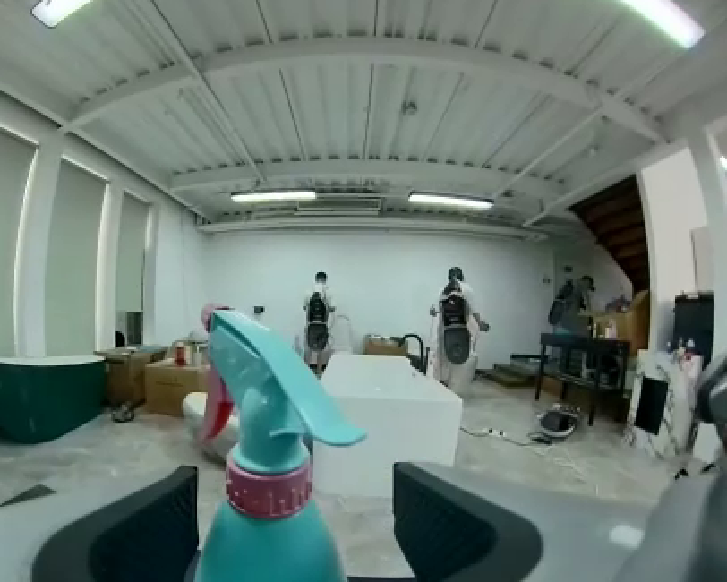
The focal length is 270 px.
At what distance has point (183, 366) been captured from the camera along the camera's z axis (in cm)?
202.7

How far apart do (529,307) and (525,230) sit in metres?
1.382

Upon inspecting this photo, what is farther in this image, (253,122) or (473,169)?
(473,169)

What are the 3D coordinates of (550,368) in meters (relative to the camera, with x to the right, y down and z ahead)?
(2.886, 1.048, 3.783)

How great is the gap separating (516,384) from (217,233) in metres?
5.657

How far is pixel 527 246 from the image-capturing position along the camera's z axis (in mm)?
5021

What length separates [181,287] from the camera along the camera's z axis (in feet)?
12.324

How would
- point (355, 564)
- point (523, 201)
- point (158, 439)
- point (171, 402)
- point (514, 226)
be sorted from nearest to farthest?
point (355, 564) < point (158, 439) < point (171, 402) < point (523, 201) < point (514, 226)

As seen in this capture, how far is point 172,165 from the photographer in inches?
115.59

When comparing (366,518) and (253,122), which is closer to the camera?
(366,518)

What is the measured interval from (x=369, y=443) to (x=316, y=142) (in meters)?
3.092

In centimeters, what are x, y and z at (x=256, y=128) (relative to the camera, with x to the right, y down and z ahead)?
(-104.5, -178.8, 260.2)

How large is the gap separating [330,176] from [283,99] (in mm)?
1253

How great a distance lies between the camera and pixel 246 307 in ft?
14.650

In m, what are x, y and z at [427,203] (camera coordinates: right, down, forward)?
(1.057, -1.440, 4.529)

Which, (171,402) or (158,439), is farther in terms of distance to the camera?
(171,402)

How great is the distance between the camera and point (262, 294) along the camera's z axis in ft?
14.806

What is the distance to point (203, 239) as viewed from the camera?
4.473 meters

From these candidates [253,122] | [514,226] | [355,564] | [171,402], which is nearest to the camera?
[355,564]

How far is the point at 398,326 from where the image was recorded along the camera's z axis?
4644 mm

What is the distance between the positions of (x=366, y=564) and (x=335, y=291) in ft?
13.276

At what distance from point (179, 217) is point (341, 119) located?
2.954 meters

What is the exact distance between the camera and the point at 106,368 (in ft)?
5.729
